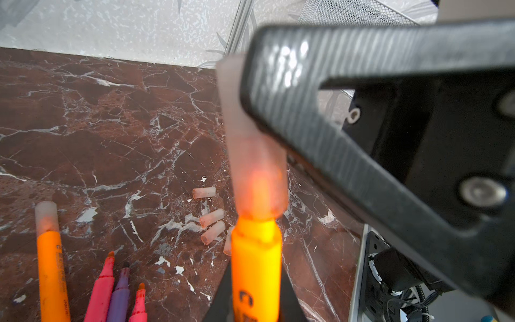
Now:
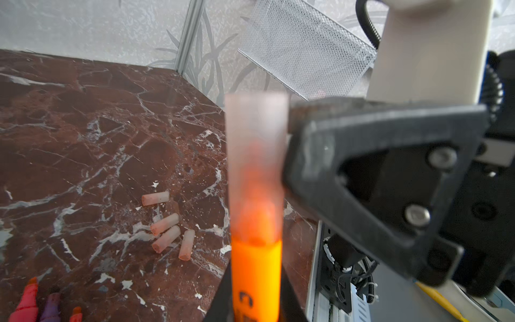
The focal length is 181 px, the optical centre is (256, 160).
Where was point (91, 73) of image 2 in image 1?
[153, 75]
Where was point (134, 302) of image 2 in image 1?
[185, 287]
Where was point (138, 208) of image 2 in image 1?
[189, 200]
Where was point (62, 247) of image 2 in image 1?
[131, 228]
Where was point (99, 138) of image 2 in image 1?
[159, 134]
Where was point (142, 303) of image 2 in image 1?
[192, 289]
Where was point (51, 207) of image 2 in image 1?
[123, 192]
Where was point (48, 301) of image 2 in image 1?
[121, 273]
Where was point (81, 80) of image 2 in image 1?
[146, 81]
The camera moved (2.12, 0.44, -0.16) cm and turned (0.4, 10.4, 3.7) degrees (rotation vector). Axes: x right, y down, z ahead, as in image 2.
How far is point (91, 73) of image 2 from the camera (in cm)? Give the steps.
Match in image 1: (153, 75)
Lens distortion: small, but non-square pixels can throw off triangulation
Depth ≈ 42.9 cm
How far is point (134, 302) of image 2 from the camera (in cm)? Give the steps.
Match in image 1: (185, 287)
Lens distortion: small, but non-square pixels can throw off triangulation
Depth ≈ 19.4 cm
